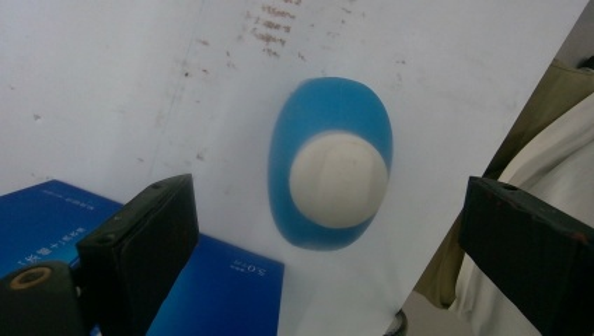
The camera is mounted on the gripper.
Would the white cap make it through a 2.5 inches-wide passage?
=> yep
